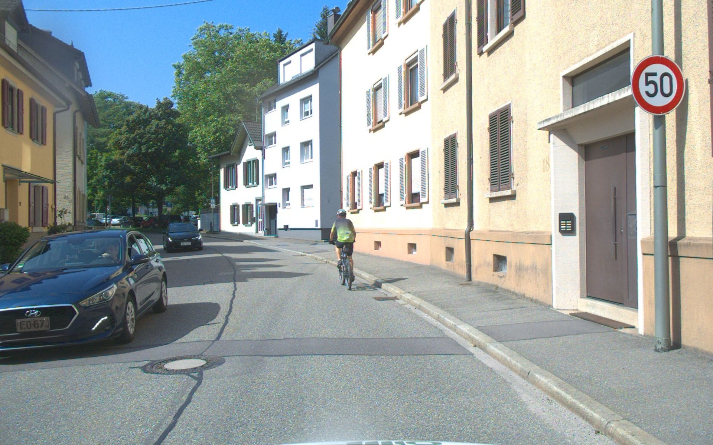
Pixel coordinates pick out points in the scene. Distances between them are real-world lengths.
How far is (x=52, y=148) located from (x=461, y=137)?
15.9m

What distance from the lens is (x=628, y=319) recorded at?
7.75 meters

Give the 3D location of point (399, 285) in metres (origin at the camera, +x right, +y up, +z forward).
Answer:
(0.81, -1.40, 13.18)

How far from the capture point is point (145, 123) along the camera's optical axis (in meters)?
65.3

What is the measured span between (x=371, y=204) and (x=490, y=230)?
436 inches

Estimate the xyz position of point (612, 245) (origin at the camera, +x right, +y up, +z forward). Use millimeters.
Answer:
(3517, -359, 8418)

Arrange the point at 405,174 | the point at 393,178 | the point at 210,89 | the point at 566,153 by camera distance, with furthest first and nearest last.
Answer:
the point at 210,89, the point at 393,178, the point at 405,174, the point at 566,153

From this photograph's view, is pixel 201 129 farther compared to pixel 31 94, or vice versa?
pixel 201 129

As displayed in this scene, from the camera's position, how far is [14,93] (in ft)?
59.7

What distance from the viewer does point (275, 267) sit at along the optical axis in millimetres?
19243

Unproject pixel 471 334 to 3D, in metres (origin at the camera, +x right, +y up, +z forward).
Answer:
(1.44, -1.46, 7.94)

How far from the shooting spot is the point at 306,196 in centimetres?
4029

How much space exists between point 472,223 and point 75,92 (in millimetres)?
19797

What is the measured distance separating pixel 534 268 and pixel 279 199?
114 ft

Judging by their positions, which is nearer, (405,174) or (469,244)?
(469,244)

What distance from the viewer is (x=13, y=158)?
706 inches

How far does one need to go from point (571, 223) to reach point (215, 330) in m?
5.42

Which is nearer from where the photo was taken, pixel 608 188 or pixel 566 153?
pixel 608 188

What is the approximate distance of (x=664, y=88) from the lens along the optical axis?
615 cm

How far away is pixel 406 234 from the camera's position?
1909 centimetres

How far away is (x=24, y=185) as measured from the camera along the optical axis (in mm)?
18992

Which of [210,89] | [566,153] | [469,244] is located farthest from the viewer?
[210,89]

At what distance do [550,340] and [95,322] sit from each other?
557cm
